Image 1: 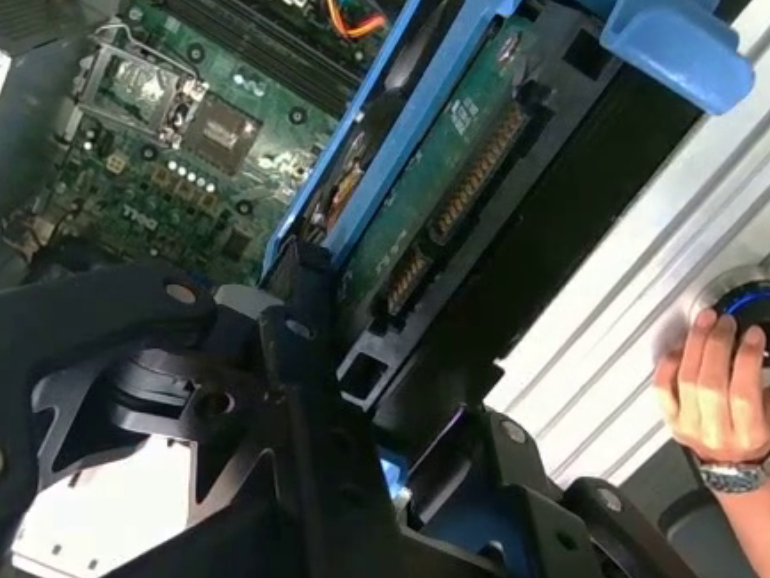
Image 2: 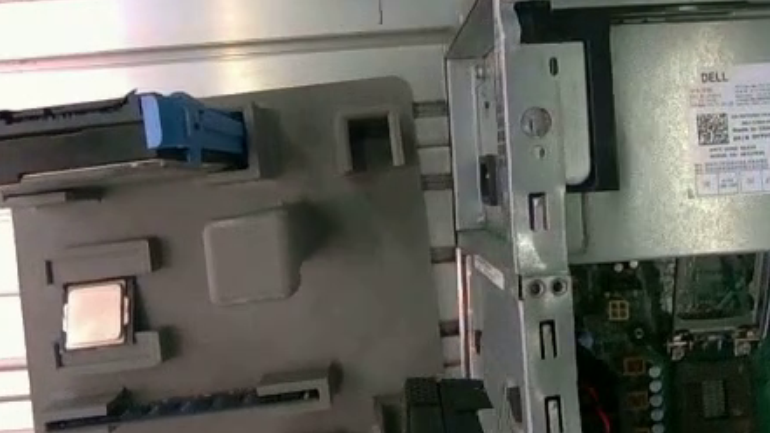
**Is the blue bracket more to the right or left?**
left

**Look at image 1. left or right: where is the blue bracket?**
right

